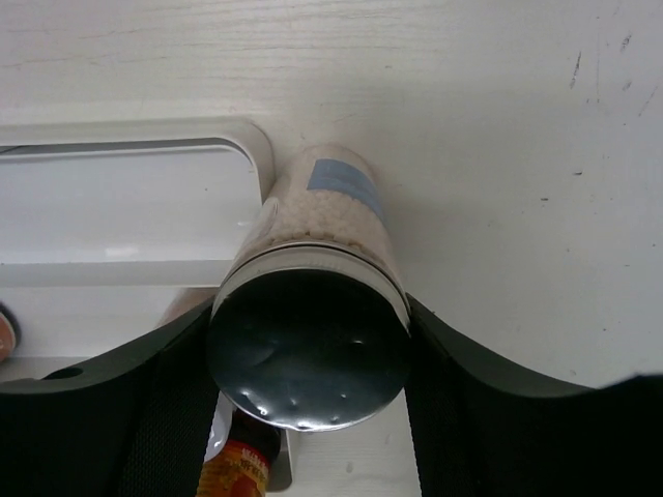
**camera to the surface at (x=136, y=18) distance pls
[inches] No need to be exact.**
8 in.

**What's the as-the-crow-flies distance from the surface at (x=171, y=46) to the surface at (x=386, y=105), in inches? No need to be exact.**
5 in.

**Check whether the distance from the camera to the surface at (x=329, y=113) exceeds 6 in. Answer yes or no.**
Yes.

**The surface at (x=547, y=465) closer than the surface at (x=522, y=28)? Answer yes or no.**
Yes.

**Estimate how far from the lens the surface at (x=386, y=105) is. [inches] No need to be exact.**
9 in.

**what is distance of the surface at (x=171, y=46) to the camera
[inches] No need to be exact.**
8 in.

